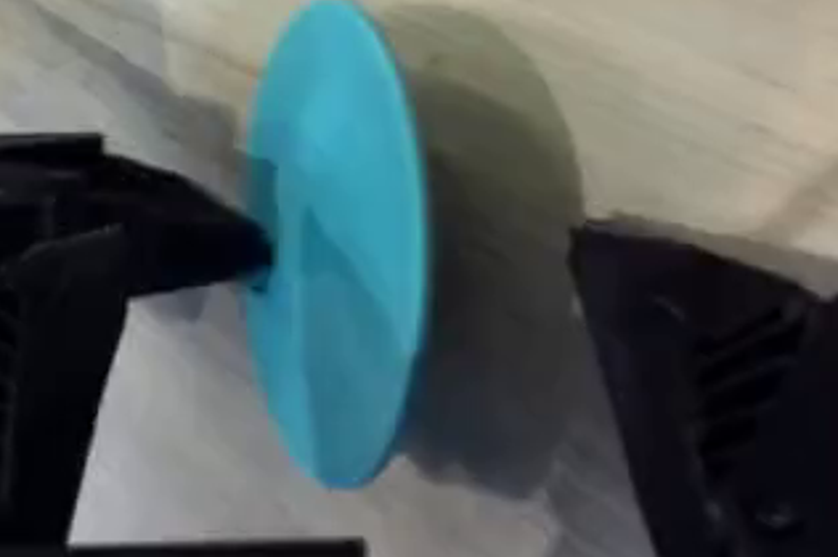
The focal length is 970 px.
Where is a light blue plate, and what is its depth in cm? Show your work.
Pixel: (340, 298)
Opposite edges: (338, 1), (338, 486)
Span in pixels = 486 - 1 = 485 px
Real span ≈ 11.0 cm
Distance from the camera = focal length × real span / span in pixels = 970 × 11.0 / 485 = 22.0 cm
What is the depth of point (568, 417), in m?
0.219
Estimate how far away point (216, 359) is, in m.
0.294
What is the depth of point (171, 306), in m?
0.309
